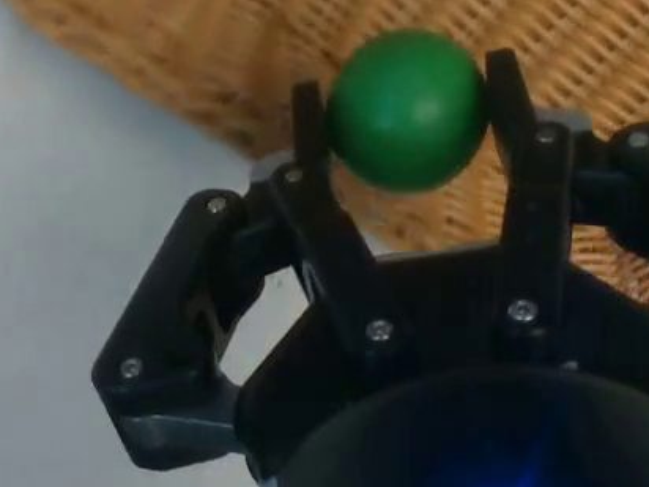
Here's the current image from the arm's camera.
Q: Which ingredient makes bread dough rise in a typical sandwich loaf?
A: Yeast
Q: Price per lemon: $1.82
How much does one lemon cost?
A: $1.82
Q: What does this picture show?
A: It shows a black mechanical gripper pinching a round green object above a woven surface.
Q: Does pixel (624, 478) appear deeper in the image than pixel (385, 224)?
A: no
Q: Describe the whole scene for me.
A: A black robot gripper holds a smooth green ball between its two fingers. Behind it is a woven, tan wicker surface, with a plain pale surface to the left. A dark rounded part with a blue glow sits at the bottom of the view.
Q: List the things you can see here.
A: A green ball, a black gripper with metal screws, a woven wicker item and a pale surface.
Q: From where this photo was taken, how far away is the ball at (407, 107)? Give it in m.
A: 0.206 m.
